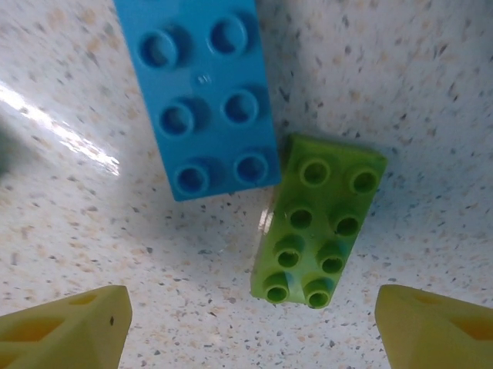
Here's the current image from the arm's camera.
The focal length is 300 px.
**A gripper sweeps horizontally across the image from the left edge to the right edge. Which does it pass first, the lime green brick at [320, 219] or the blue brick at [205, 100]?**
the blue brick

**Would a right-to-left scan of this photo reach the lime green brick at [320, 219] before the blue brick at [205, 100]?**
yes

